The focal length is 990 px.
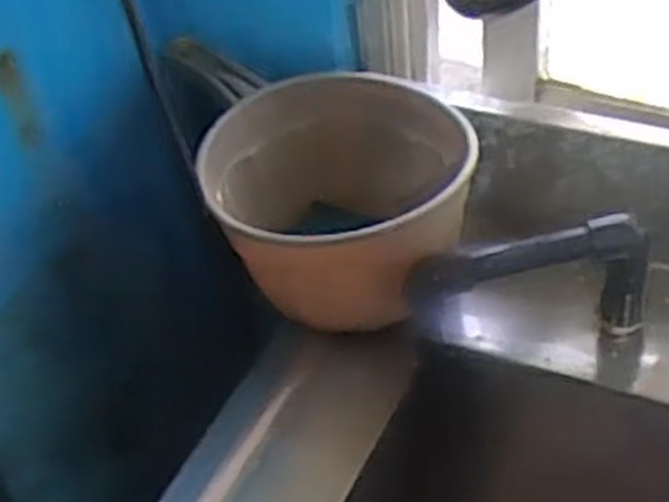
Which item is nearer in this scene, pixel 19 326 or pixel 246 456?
pixel 246 456

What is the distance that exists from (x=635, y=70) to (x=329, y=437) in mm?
380

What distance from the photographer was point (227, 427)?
610mm

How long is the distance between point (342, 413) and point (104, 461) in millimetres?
287

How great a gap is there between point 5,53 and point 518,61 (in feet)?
1.24

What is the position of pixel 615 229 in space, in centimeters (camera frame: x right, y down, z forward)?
(16.8, -1.3, 58.0)

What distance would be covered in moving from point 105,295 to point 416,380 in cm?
27.5

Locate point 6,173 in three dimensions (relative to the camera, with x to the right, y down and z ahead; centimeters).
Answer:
(-20.7, -4.9, 64.9)

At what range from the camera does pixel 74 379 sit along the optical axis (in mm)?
766

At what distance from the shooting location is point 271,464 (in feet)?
1.92

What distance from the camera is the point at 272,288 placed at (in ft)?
2.05

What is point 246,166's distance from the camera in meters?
0.69

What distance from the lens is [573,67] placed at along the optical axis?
0.77 meters

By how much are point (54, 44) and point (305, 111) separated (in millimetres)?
166

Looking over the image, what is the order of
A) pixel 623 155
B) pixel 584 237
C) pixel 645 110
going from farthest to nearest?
pixel 645 110, pixel 623 155, pixel 584 237

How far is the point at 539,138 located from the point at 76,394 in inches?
15.76

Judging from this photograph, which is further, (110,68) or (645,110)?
(645,110)

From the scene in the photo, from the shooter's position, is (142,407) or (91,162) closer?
(91,162)

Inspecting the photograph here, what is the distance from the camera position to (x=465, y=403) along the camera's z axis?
0.69 metres

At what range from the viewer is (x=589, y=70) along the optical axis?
0.77 m

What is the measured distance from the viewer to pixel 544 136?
25.55 inches

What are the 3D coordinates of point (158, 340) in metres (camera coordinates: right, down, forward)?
(-0.144, 0.074, 0.824)

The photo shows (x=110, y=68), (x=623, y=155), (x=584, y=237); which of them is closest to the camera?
(x=584, y=237)
